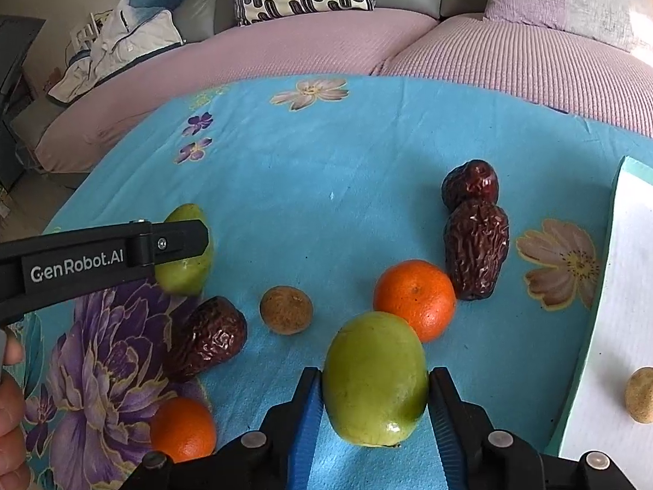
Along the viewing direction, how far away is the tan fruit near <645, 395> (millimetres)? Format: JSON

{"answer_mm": 108}

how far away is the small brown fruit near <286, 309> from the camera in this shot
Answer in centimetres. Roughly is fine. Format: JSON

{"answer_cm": 16}

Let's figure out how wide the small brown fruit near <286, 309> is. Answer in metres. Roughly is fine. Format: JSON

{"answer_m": 0.03}

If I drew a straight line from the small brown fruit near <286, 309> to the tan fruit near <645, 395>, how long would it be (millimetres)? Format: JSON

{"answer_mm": 176}

